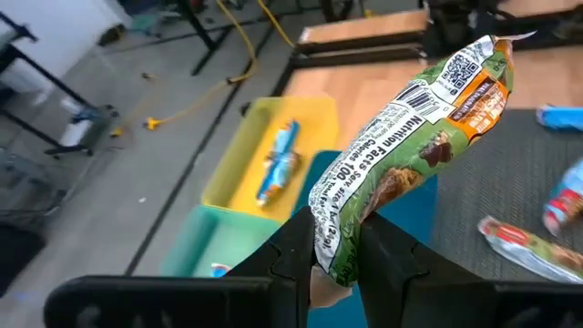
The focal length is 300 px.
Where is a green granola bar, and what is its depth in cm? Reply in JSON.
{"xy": [410, 155], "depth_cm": 9.3}
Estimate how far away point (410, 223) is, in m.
0.42
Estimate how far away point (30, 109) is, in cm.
399.3
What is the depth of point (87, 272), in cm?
188.8
